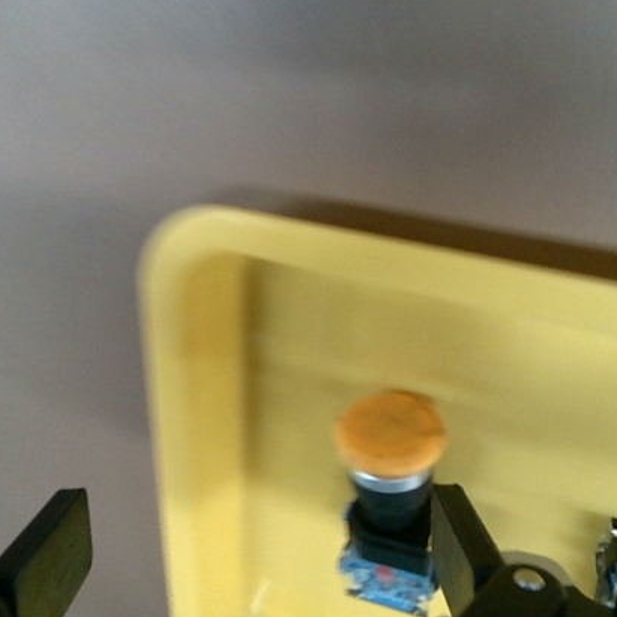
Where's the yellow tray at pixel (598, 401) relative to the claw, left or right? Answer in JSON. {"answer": "right"}
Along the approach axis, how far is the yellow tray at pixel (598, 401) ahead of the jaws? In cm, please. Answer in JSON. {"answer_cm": 1.9}
